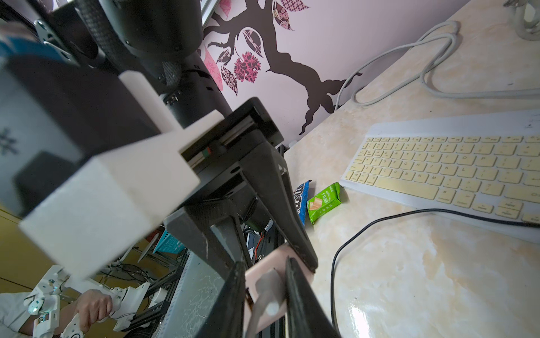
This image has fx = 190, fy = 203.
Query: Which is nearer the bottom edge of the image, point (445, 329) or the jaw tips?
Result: point (445, 329)
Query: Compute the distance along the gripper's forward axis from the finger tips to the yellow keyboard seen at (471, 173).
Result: 14.3 cm
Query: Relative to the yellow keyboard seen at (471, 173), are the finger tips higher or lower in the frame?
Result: lower
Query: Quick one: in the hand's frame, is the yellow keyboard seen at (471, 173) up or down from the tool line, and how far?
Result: down 2.8 cm
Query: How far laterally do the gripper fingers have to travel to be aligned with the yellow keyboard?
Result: right 25.7 cm
